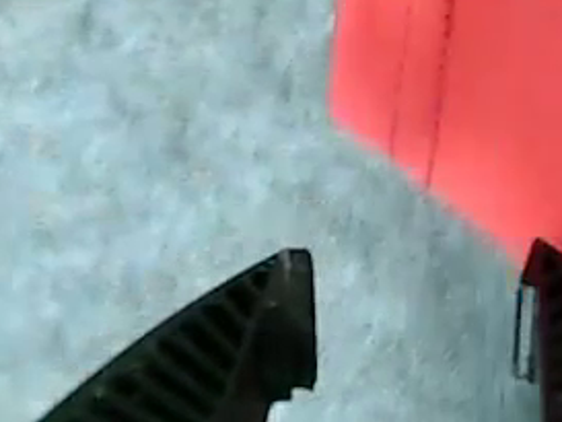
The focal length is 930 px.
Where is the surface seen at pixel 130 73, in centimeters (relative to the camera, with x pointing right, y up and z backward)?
(-2.4, 2.3, -15.4)

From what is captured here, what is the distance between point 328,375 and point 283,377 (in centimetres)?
5.8

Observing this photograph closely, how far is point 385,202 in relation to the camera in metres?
0.162

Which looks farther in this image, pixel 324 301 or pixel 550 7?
pixel 324 301

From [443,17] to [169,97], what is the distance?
0.155 ft

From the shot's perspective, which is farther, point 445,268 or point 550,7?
point 445,268

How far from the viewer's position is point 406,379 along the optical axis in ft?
0.593

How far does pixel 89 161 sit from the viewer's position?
16.3cm

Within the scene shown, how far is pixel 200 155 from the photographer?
161 millimetres

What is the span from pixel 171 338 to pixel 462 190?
0.064 metres

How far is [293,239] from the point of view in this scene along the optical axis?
6.58 inches

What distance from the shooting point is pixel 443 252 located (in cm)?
16.6

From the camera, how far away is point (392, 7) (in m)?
0.141

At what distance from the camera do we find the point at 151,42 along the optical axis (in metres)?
0.151

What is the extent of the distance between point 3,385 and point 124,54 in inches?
2.93

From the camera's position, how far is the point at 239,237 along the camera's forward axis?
16.8 centimetres

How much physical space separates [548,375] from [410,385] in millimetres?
82

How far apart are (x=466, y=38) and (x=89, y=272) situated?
0.081 metres

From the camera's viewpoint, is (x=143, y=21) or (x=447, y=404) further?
(x=447, y=404)

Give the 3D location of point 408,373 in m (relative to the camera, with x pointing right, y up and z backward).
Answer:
(0.024, -0.031, -0.180)

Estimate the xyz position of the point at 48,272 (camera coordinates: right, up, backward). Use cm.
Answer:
(-4.2, -1.1, -17.5)
